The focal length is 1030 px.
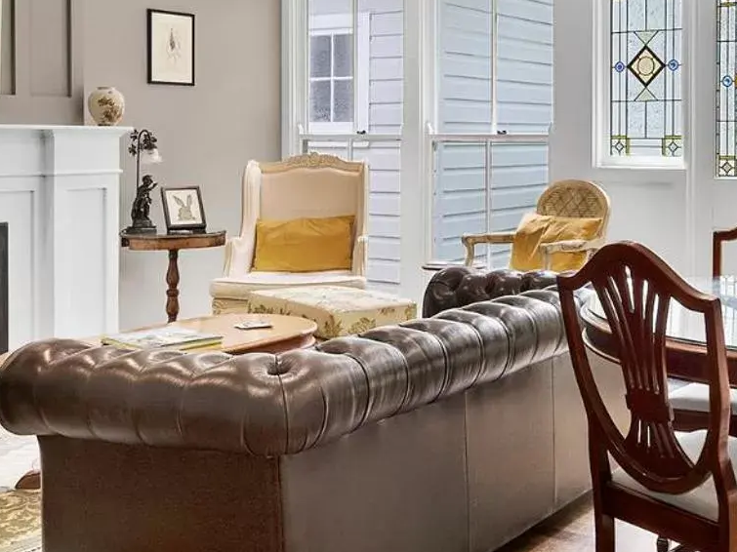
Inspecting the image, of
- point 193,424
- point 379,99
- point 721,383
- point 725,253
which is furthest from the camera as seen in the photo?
point 379,99

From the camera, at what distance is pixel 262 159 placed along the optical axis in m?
7.11

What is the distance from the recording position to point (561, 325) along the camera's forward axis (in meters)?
2.98

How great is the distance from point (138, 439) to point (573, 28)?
13.3 ft

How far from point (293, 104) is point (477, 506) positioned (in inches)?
186

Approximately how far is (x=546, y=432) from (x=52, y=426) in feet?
4.35

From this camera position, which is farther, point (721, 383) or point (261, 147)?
point (261, 147)

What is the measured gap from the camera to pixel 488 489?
2.82 meters

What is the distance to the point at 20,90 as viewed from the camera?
5.17 metres

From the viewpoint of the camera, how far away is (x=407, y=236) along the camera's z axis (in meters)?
6.63

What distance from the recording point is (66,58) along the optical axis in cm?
538

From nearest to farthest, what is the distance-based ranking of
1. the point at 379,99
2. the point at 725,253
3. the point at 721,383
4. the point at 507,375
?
the point at 721,383, the point at 507,375, the point at 725,253, the point at 379,99

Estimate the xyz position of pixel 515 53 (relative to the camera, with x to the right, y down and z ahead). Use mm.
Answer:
(896, -1364, 6148)

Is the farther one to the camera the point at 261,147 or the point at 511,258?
the point at 261,147

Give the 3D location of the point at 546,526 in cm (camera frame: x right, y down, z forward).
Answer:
(55, 76, 320)

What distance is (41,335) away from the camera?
5242 millimetres

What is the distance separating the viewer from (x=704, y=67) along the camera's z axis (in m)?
5.24

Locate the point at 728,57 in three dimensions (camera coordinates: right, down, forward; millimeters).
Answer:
(1905, -1157, 5156)

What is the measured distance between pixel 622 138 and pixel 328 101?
7.24 feet

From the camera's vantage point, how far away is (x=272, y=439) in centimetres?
218

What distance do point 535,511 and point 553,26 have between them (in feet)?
11.6

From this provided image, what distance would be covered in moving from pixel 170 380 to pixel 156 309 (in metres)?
4.21

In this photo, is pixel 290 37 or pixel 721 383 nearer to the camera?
pixel 721 383
